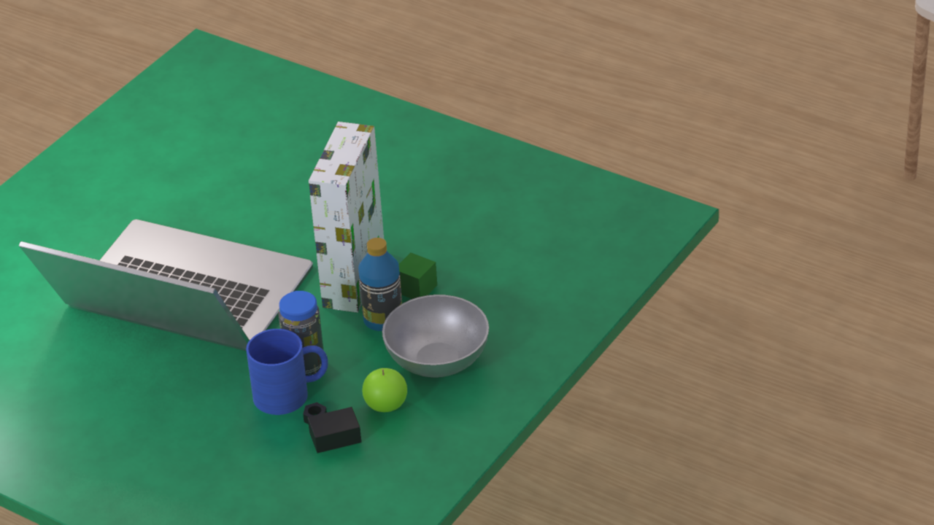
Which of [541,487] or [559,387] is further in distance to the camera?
[541,487]

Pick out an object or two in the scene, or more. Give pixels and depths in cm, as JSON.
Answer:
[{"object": "bowl", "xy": [435, 335], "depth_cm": 381.4}, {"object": "cube", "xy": [417, 276], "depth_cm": 386.2}]

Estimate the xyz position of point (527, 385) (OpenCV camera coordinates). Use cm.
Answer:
(9.3, 18.7, 372.6)

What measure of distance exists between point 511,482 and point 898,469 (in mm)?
738

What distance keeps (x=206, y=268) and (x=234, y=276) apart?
2.04 inches

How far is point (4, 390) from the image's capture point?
12.375 ft

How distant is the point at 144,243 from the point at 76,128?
376 mm

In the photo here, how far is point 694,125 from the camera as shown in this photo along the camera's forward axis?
555.5 centimetres

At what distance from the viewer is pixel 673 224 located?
4.01 metres

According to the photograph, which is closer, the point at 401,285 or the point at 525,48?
the point at 401,285

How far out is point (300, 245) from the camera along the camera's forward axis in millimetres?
4014

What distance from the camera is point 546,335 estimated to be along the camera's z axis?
381.2 centimetres

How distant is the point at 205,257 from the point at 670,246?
754mm

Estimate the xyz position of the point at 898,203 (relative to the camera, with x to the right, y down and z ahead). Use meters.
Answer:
(0.933, -0.127, 5.303)

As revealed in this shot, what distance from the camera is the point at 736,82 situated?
567.9 cm

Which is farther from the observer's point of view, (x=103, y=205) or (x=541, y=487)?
(x=541, y=487)

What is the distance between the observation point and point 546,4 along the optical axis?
5964 millimetres

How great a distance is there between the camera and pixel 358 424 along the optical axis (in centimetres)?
362.9
